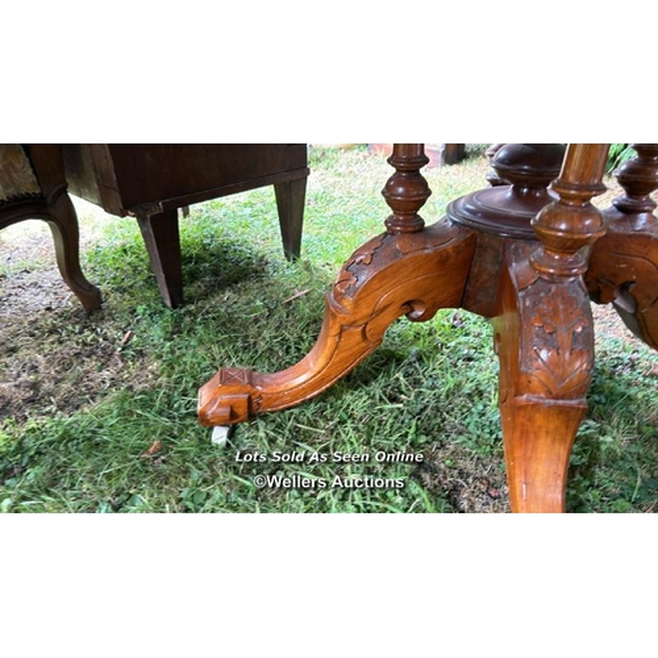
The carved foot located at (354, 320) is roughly 9 cm across.
